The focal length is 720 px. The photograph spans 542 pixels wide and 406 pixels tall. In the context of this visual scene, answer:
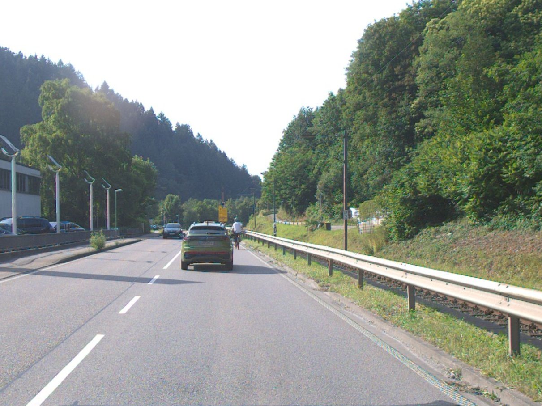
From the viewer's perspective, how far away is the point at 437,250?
37496 millimetres

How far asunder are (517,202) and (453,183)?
495cm

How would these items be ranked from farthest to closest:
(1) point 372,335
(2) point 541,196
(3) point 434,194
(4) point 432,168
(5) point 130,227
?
1. (5) point 130,227
2. (3) point 434,194
3. (4) point 432,168
4. (2) point 541,196
5. (1) point 372,335

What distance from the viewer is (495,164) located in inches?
1309

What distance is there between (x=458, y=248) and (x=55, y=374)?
30411 mm

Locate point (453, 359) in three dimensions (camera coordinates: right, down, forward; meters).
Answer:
(2.00, 1.64, 8.01)

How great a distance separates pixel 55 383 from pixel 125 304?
22.3ft

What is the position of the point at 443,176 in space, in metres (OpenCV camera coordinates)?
(9.29, -1.37, 39.67)

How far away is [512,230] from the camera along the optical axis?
110 feet

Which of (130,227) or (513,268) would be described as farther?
(130,227)

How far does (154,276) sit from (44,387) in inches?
536

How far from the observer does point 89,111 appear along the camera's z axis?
2890 inches

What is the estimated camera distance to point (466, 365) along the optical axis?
7.63 meters

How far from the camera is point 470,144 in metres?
34.6

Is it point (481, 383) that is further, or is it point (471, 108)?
point (471, 108)

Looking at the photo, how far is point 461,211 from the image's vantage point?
4259 cm

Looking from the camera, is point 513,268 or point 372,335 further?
point 513,268

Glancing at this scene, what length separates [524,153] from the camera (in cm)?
3251

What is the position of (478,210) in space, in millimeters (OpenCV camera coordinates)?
(10642, 399, 37796)

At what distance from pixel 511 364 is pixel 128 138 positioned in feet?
239

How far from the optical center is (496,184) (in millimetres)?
34429

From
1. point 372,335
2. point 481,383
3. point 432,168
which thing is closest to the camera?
point 481,383

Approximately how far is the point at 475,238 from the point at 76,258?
18.9 meters
